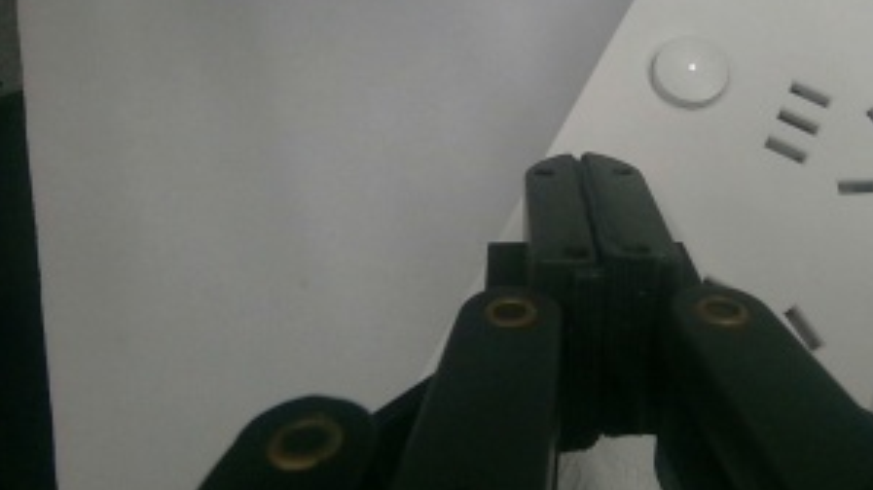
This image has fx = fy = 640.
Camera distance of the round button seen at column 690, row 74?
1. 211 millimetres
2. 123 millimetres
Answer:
2
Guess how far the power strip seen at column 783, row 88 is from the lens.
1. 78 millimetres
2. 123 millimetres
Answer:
2
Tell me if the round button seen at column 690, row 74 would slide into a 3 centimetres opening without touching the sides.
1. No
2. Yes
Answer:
2
